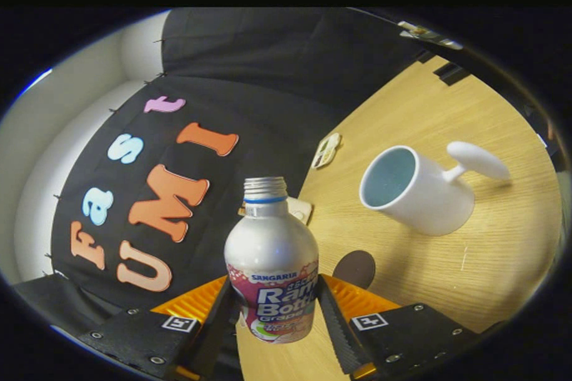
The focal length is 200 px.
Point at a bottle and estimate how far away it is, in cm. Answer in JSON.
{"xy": [271, 267], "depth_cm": 10.3}
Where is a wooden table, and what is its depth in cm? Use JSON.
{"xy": [426, 273], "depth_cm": 13.7}
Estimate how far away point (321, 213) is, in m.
0.45
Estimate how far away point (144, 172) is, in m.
0.77
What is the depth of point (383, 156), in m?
0.15
